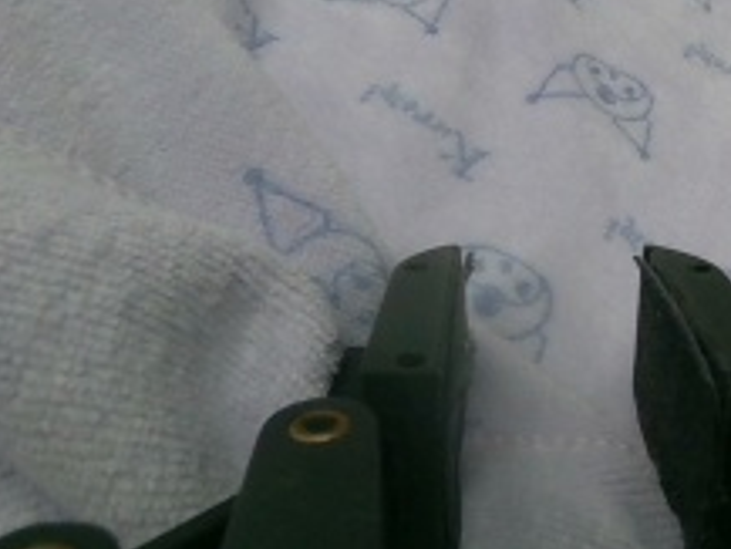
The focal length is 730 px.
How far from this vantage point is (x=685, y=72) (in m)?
0.18

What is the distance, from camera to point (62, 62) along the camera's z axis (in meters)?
0.14

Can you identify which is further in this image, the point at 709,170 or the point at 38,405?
the point at 709,170

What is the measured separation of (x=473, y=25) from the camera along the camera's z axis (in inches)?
7.24

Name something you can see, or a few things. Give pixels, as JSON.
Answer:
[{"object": "stitched hem", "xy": [560, 449]}]

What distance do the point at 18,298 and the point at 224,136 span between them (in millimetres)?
53

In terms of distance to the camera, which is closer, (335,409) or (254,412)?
(335,409)

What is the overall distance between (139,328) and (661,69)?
0.501 feet

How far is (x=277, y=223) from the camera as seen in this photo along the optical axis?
128 mm

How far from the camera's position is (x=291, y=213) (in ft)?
0.42

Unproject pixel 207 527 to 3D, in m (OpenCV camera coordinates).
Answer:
(-0.014, 0.023, 0.070)

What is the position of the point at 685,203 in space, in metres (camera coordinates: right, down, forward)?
(0.076, -0.017, 0.165)

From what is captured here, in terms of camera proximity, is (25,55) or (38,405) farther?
(25,55)

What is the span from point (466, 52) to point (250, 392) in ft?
0.38

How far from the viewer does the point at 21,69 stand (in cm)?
13.4

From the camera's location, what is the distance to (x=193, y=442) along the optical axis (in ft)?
0.31

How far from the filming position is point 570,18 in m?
0.19
